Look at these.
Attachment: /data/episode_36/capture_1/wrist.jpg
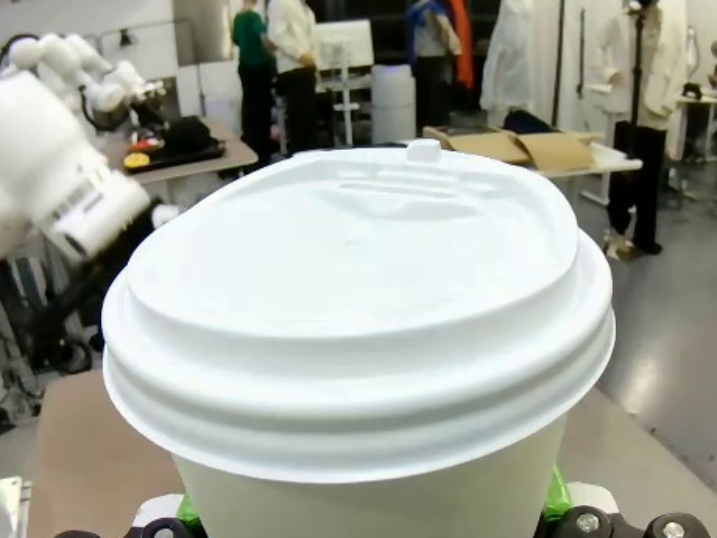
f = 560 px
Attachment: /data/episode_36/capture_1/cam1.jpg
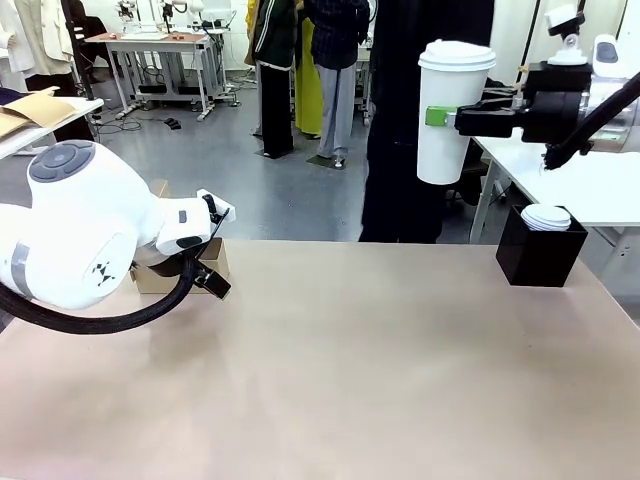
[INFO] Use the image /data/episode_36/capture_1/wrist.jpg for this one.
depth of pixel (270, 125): 492 centimeters.
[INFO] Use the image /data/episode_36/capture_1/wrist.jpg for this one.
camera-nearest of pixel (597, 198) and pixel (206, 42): Pixel (597, 198).
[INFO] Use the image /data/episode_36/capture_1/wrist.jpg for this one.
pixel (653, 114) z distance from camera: 280 centimeters.
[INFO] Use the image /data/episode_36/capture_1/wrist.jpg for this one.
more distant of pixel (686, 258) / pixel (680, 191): Pixel (680, 191).
